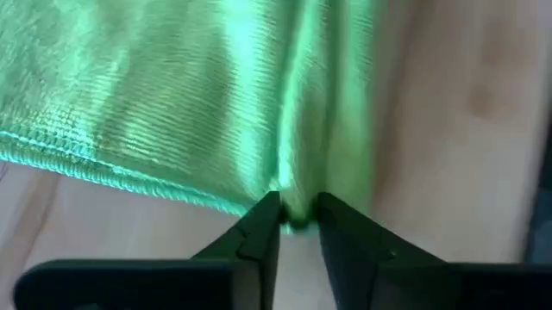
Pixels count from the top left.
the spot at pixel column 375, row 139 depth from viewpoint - 5.2 inches.
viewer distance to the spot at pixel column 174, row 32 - 4.6 inches.
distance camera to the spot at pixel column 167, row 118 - 4.3 inches.
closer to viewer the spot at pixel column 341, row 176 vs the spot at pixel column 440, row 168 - The spot at pixel column 341, row 176.
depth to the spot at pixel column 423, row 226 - 5.3 inches.
